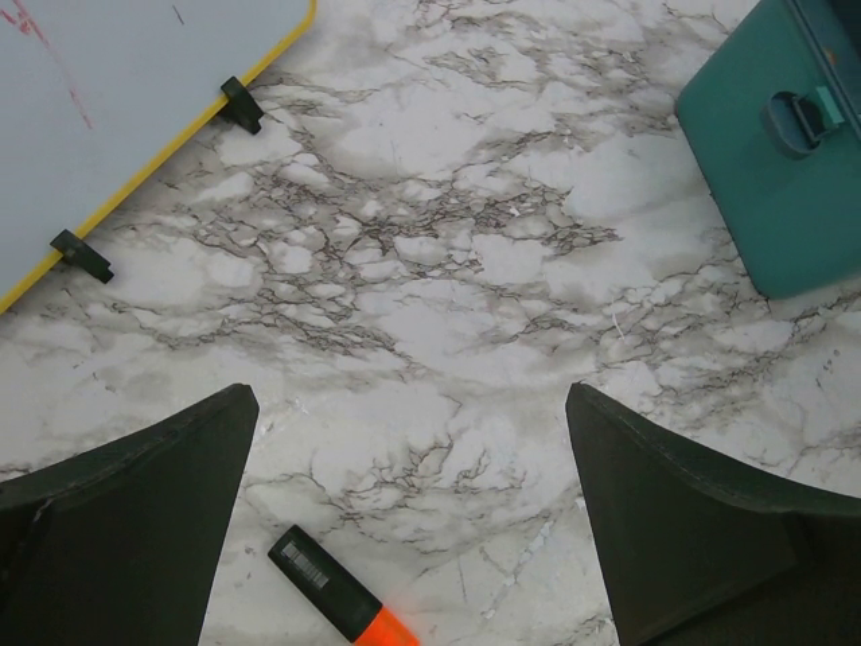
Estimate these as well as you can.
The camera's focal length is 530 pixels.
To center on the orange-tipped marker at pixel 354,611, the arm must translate left.
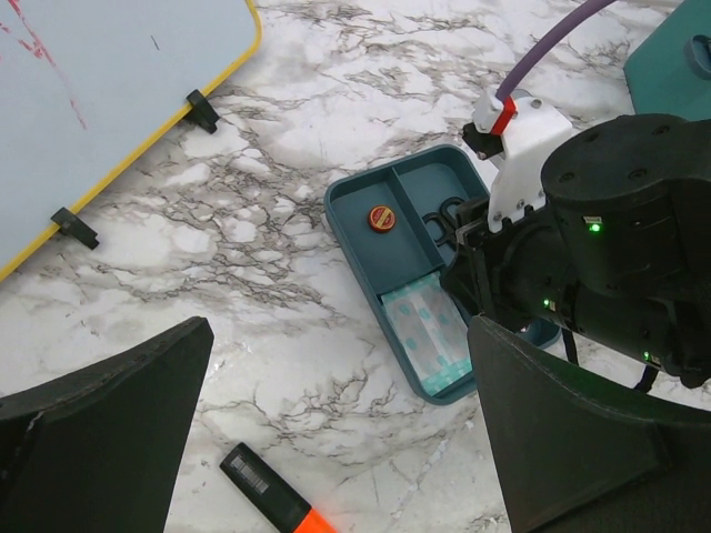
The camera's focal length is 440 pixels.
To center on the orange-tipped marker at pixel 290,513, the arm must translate left.
